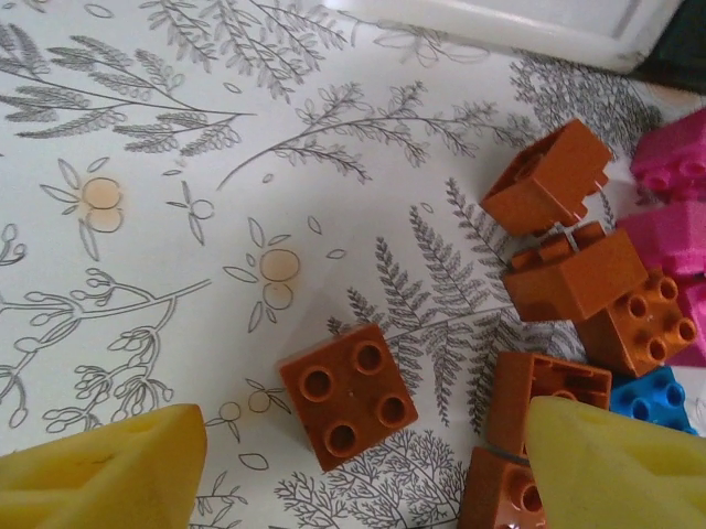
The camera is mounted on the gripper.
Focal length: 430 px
Input: In this picture, how far from the camera is the orange brick?
(A) 66 mm (B) 124 mm
Output: B
Input: In the real world, how wide is the orange brick?
(A) 18 mm (B) 31 mm
Output: B
